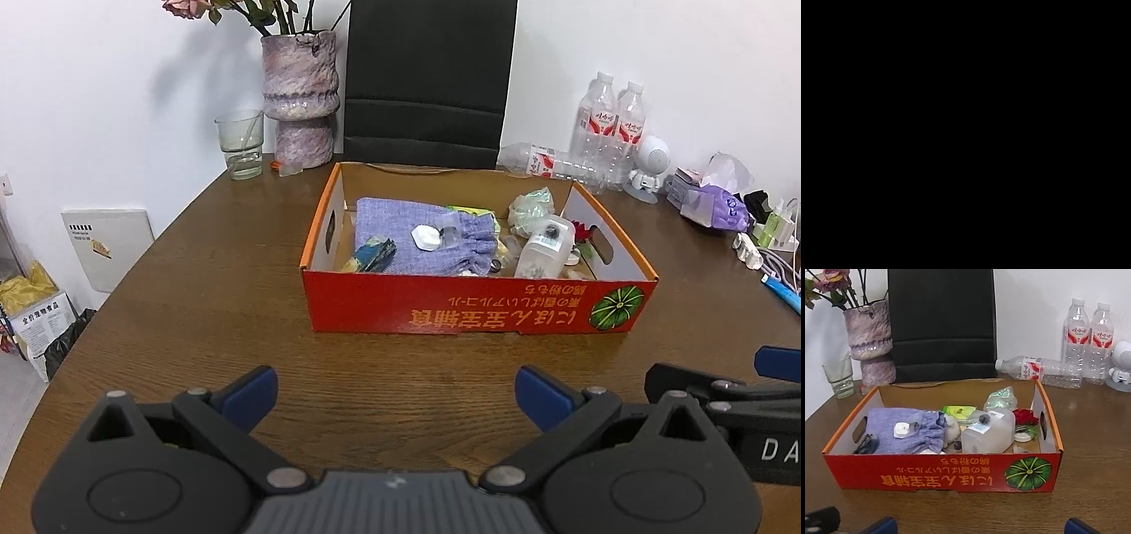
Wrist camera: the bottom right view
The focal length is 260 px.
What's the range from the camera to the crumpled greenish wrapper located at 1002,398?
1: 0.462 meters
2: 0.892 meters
1: 0.462 meters
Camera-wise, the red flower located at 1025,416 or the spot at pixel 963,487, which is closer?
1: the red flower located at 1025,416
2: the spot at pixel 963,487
2: the spot at pixel 963,487
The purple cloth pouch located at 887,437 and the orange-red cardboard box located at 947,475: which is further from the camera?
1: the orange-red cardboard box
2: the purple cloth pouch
2: the purple cloth pouch
